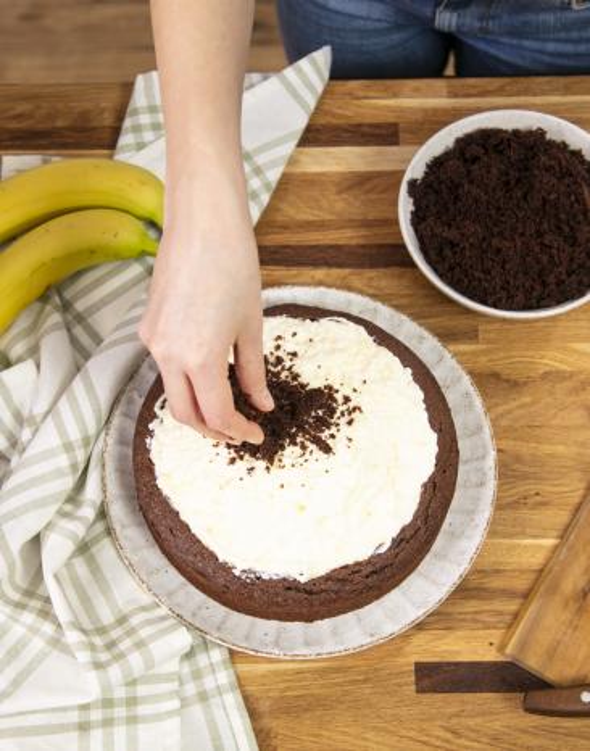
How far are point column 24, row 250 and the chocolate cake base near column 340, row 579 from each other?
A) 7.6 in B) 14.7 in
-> B)
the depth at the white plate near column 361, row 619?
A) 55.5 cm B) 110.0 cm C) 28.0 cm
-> B)
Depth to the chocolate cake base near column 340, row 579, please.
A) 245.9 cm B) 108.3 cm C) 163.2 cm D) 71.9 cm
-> B)
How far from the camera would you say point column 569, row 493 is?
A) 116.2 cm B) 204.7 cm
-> A)
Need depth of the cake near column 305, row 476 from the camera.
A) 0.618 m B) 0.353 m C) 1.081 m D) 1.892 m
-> C)
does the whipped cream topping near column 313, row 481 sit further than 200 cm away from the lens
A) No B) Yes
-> A)
